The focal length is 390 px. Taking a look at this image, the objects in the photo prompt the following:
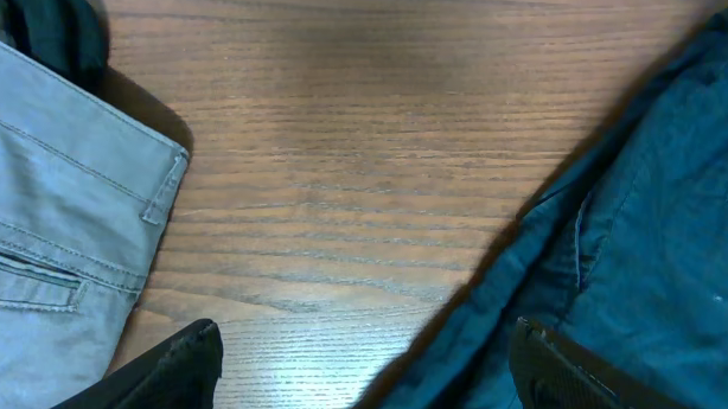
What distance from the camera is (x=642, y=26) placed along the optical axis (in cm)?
25.5

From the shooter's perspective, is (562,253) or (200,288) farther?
(200,288)

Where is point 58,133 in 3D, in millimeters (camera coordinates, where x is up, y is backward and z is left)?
(39, -211, 168)

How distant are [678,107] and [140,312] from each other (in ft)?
1.16

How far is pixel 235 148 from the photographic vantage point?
249mm

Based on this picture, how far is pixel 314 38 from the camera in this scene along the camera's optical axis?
0.25 meters

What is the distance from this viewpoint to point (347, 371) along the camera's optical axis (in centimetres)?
25.1

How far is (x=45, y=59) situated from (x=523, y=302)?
0.31m

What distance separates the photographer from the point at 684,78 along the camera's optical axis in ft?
0.75

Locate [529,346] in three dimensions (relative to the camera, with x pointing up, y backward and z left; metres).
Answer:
(-0.031, -0.085, -0.037)

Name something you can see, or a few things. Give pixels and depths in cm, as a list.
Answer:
- dark garment (56, 32): 21.7 cm
- navy cloth (649, 227): 23.4 cm

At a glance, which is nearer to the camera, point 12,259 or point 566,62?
point 12,259

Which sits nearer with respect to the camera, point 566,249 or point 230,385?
point 566,249

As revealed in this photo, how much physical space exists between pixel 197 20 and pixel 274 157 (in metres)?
0.10

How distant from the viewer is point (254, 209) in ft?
0.82

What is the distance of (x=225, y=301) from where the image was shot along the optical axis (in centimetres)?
24.9

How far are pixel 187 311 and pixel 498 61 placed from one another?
0.26 m

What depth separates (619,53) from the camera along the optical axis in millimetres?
255
